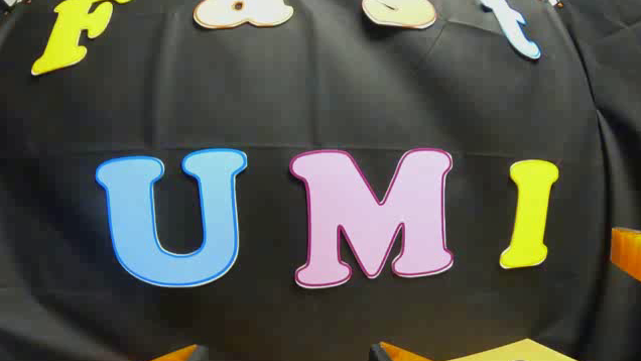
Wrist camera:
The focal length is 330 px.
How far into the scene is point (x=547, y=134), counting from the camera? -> 73.3 cm
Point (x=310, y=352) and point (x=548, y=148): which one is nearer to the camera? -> point (x=310, y=352)
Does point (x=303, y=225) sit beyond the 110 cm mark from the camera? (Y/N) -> N
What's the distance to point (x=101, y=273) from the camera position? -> 55.6 cm
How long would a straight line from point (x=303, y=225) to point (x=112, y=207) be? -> 40.9 cm
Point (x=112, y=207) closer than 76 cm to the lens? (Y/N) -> Y
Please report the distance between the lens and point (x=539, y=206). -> 71.4 cm
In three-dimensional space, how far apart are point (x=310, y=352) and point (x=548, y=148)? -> 85.4 cm
